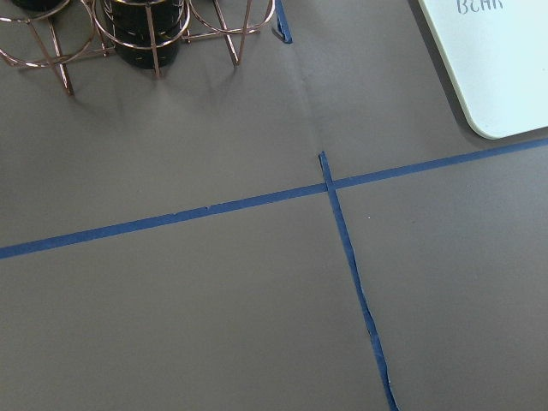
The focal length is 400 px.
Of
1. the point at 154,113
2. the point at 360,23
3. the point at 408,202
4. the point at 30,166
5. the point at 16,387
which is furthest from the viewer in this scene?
the point at 360,23

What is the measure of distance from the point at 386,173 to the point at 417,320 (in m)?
0.163

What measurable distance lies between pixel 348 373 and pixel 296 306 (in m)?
0.083

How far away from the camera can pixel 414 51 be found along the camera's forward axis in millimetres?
504

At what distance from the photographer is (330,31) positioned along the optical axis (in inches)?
18.90

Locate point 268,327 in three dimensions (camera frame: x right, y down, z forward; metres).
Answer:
(-0.006, 0.116, 0.385)

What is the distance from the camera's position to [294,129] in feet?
1.444

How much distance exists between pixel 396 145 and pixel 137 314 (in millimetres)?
332

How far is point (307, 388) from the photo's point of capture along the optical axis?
380mm

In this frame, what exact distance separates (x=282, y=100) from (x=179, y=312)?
24.9 centimetres

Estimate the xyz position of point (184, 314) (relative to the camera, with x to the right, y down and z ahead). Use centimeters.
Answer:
(-8.4, 9.9, 37.1)

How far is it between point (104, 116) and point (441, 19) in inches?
17.35

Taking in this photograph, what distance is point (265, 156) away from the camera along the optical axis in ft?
1.395

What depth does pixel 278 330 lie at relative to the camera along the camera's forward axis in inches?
15.22

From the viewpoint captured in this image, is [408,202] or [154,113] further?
[408,202]

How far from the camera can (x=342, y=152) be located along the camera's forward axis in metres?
0.447

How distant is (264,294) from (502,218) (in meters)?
0.303

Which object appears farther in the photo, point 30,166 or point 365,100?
point 365,100

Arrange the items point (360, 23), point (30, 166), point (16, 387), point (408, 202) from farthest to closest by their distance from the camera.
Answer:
point (360, 23)
point (408, 202)
point (30, 166)
point (16, 387)

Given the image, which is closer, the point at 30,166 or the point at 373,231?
the point at 30,166

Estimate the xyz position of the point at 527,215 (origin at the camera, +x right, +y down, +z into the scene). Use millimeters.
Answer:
(308, 9, 484)

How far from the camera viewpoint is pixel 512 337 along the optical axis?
1.448ft

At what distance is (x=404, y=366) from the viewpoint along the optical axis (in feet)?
1.330
